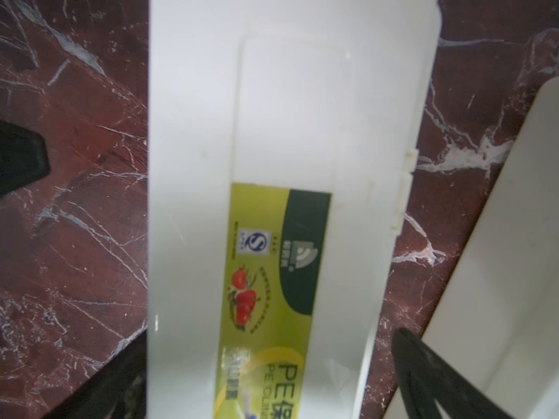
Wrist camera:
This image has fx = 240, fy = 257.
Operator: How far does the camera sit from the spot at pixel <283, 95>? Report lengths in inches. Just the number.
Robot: 2.4
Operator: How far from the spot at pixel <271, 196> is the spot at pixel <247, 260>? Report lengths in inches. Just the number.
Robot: 0.7
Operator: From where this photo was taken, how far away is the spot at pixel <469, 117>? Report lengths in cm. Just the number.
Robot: 15.3
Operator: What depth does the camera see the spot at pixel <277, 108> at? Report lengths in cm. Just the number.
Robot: 6.1
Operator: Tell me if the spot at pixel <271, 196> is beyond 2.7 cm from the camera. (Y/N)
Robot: Y.
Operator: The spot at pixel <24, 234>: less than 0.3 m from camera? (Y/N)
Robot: Y.
